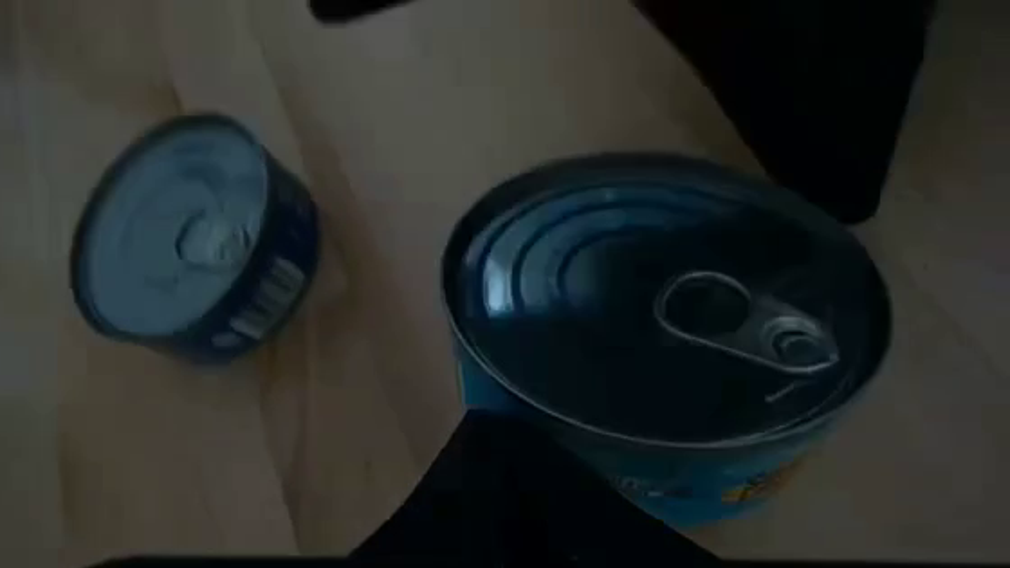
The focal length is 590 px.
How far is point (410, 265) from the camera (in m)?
0.198
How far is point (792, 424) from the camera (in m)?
0.097
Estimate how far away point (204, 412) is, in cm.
21.0
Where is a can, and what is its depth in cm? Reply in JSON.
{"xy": [668, 303], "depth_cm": 11.2}
